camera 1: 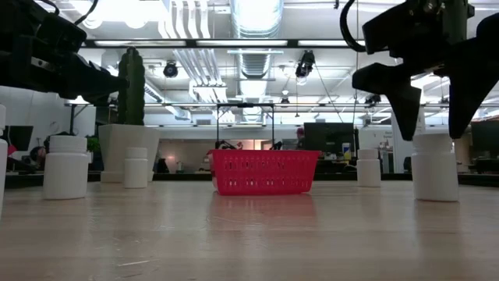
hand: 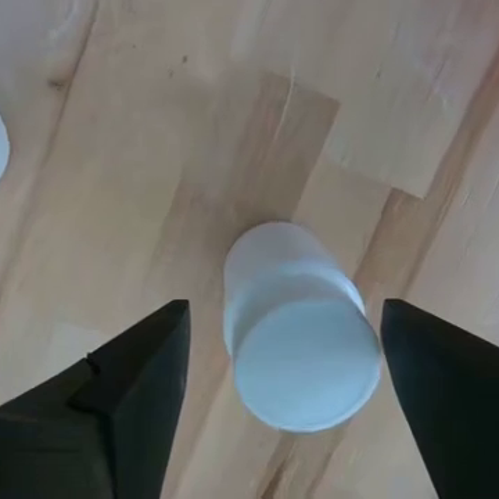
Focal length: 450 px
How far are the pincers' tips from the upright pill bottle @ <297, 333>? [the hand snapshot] 5 mm
